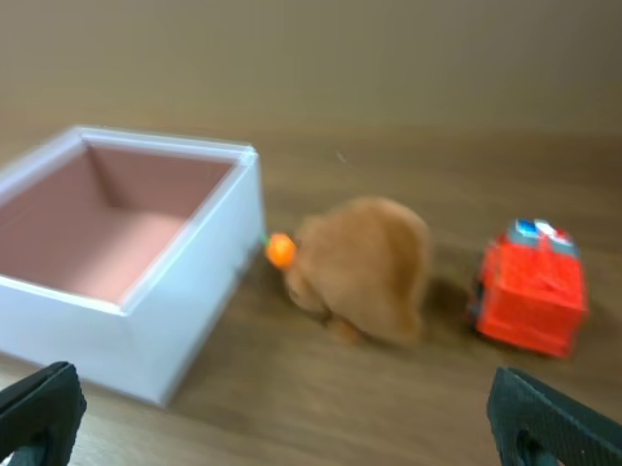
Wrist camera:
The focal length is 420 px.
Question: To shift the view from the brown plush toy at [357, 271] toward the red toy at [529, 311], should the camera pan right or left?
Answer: Right

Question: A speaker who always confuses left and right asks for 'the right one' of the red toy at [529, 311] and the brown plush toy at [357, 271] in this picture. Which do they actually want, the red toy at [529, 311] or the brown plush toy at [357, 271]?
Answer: The brown plush toy

